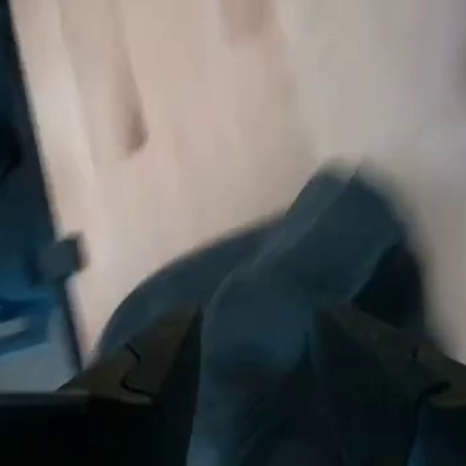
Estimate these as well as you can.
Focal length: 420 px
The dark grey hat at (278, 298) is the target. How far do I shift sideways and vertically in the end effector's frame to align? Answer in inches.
It's 0.6 inches to the right and 1.1 inches down.
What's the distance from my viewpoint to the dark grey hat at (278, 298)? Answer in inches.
Roughly 6.6 inches from the viewpoint.
